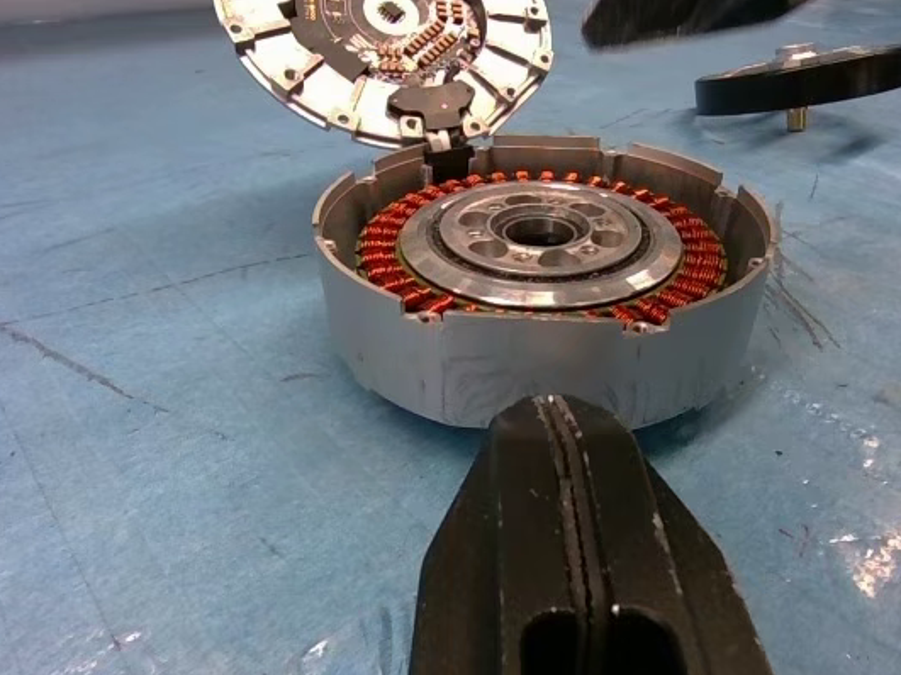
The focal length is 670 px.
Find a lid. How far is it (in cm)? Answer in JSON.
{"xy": [397, 46], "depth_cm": 18.9}
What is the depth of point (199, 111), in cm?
31.4
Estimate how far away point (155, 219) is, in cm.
21.6
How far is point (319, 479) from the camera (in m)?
0.124
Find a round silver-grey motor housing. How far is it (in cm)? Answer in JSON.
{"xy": [453, 368], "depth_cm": 11.5}
